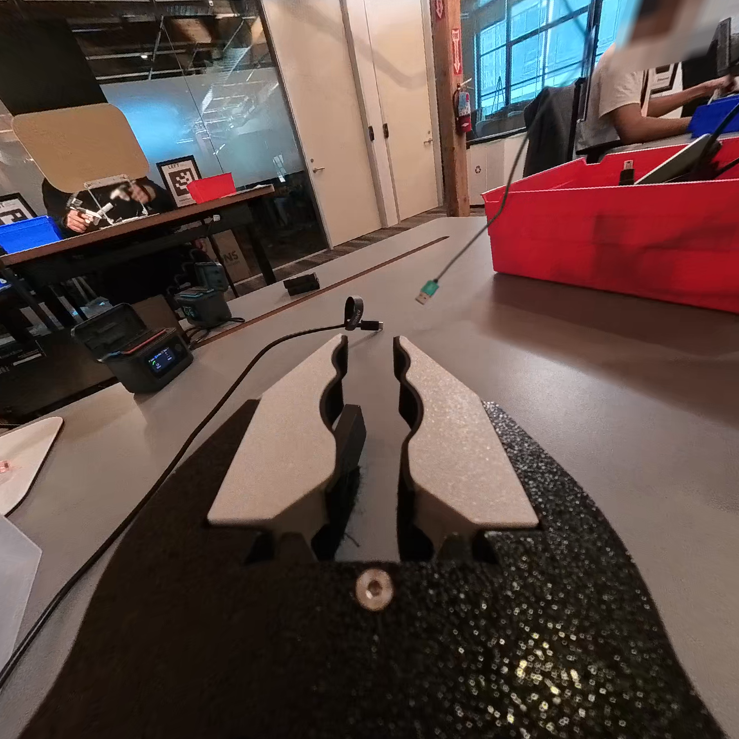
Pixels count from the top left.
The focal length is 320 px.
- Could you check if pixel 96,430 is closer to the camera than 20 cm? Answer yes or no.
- no
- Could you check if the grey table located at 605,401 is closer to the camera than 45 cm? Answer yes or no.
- yes
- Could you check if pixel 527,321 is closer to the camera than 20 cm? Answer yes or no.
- no
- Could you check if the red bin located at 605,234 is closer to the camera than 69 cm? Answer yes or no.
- yes
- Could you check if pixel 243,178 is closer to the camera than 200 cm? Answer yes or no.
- no
